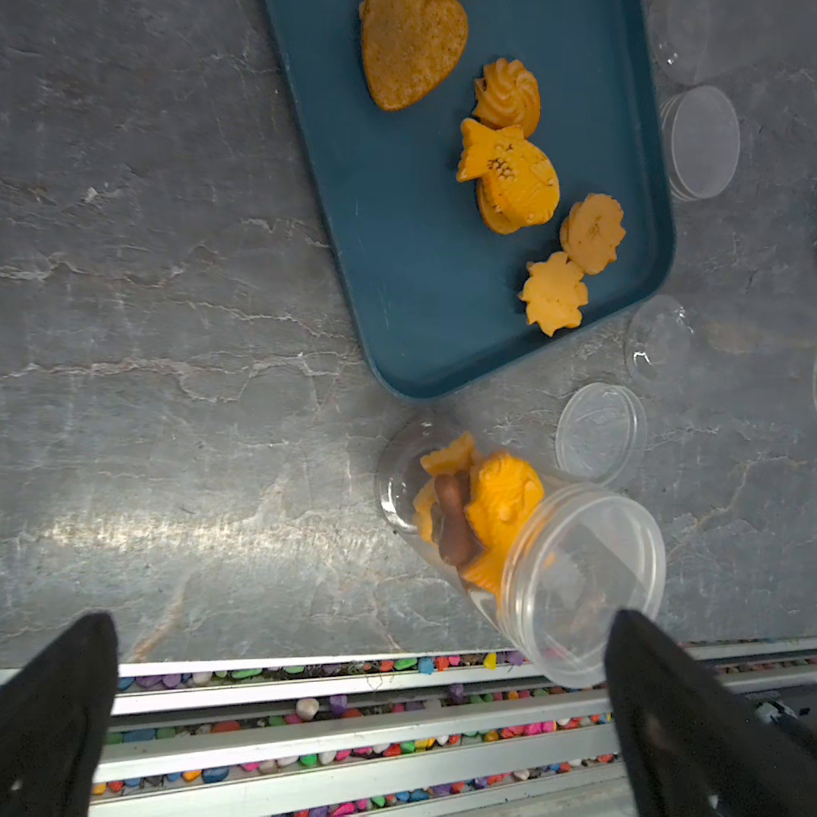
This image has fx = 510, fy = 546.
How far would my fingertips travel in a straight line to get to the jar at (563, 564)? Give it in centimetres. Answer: 10.6 cm.
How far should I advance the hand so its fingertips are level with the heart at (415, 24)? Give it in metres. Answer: Something like 0.202 m.
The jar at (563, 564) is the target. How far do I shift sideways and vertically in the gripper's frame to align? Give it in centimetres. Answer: Shift 7.2 cm right and 4.8 cm down.
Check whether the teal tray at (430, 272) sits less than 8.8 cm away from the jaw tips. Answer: No.
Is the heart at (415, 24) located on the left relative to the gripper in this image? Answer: No.
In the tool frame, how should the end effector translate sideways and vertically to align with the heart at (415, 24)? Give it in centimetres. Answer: Go 3.0 cm right and 10.7 cm up.
